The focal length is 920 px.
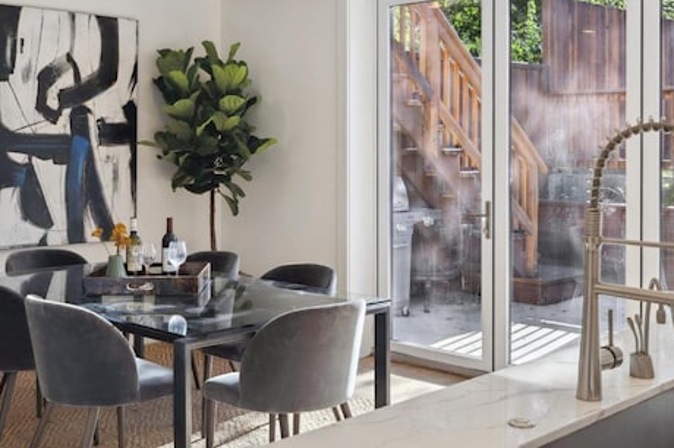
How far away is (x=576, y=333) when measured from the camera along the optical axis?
526 cm

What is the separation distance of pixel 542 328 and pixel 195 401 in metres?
2.02

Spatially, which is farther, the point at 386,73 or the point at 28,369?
the point at 386,73

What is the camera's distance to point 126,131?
6.43 metres

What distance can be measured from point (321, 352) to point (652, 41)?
2.54m

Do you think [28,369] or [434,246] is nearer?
[28,369]

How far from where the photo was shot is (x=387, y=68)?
603cm

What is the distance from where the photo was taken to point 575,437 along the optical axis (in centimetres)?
169

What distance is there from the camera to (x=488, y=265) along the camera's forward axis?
18.1 ft

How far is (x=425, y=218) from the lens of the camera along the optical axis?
5.91 m

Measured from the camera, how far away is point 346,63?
5959mm

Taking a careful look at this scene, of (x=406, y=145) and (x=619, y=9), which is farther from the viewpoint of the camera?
(x=406, y=145)

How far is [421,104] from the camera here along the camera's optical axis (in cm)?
587

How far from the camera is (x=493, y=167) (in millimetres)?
5469

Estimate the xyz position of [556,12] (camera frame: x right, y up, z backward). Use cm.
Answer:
(124, 119, -518)

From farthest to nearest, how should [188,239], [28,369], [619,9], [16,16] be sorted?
[188,239], [16,16], [619,9], [28,369]

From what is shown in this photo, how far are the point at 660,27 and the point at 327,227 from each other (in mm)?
2501

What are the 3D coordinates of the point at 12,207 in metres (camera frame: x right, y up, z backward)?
(-2.07, 0.11, -5.92)

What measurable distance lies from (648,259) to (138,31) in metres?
3.76

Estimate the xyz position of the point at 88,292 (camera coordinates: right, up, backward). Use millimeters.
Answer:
(-1121, -307, -4200)

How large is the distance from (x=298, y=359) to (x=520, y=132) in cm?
251

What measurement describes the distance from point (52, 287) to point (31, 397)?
124cm

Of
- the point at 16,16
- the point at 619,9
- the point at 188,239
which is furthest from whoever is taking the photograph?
the point at 188,239
